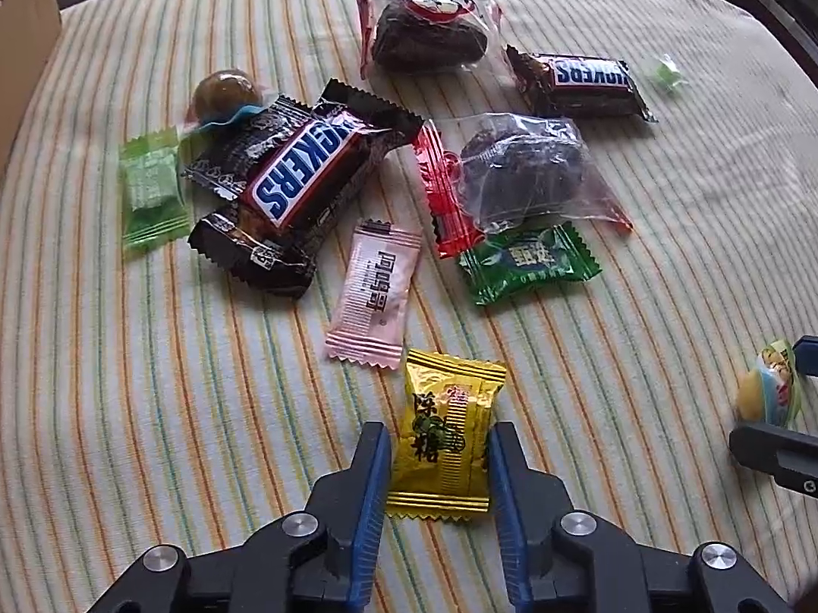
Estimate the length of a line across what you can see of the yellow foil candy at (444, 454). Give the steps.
Real size ~ 4.6 cm
Endpoints: (436, 517), (457, 357)
Size in the image = sqrt((457 - 436)**2 + (517 - 357)**2) = 161 px
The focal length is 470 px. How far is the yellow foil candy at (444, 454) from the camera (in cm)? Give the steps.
Distance from the camera = focal length * real size / size in the image = 470 * 4.6 / 161 = 13.4 cm
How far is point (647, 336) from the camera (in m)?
0.157
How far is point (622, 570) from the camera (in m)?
0.063
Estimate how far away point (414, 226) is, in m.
0.155
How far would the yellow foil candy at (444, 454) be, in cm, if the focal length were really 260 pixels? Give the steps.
Distance from the camera = focal length * real size / size in the image = 260 * 4.6 / 161 = 7.4 cm
